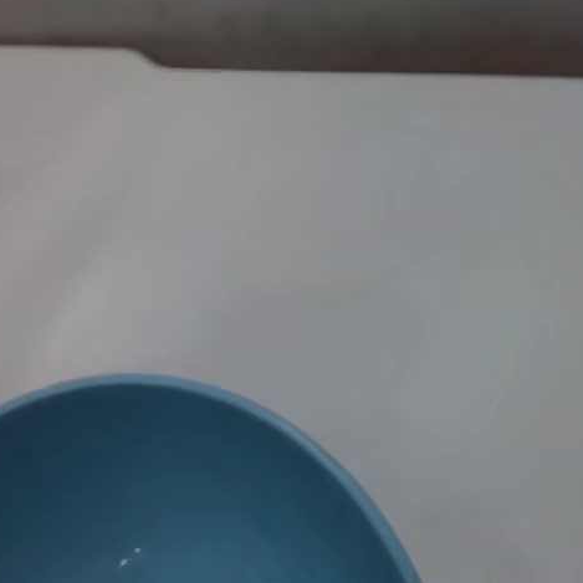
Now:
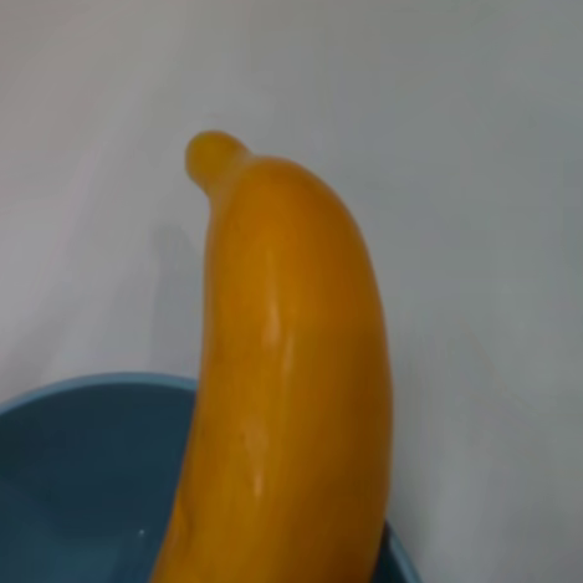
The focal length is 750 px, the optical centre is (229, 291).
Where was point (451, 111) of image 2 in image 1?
[312, 335]
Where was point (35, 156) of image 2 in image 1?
out of view
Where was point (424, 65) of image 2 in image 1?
[292, 303]
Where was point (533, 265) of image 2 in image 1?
[375, 450]
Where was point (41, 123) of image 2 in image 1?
out of view
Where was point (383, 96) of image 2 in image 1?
[262, 325]
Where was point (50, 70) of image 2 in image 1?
[1, 312]
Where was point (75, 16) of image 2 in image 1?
[25, 272]
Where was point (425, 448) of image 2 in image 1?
out of view
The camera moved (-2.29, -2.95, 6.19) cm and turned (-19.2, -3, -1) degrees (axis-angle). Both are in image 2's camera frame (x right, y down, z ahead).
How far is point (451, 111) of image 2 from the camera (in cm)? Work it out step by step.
In image 1: (312, 335)
Lens distortion: small
Without the rotation = (312, 335) rotated by (19.2, 3, 1) degrees = (358, 79)
Parallax in x = 358 − 451 = -93 px
Pixels from centre = 358 − 229 = 129 px
Depth = (focal length × move right − pixels from centre × move ahead) / parallax = (750 × (-2.29) − 129 × 6.19) / (-93) = (-1717.5 − 798.51) / (-93) = -2516.01 / (-93) = 27.1 cm
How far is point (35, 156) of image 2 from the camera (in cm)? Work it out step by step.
In image 1: out of view, so can't triangulate
Estimated depth ≈ 32.0 cm
